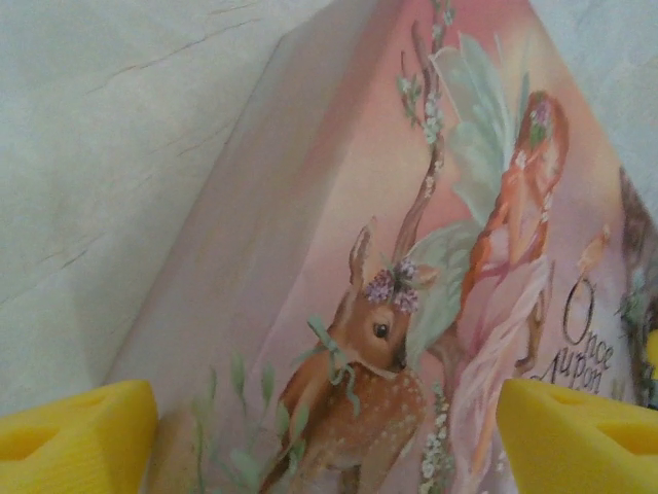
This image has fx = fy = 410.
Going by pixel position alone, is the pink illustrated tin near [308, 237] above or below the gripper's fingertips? above
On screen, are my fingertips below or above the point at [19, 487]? above
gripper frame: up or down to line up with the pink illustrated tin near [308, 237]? up
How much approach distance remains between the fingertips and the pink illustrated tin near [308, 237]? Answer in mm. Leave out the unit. 7
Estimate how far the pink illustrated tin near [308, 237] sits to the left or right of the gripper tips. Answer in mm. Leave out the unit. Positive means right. -4
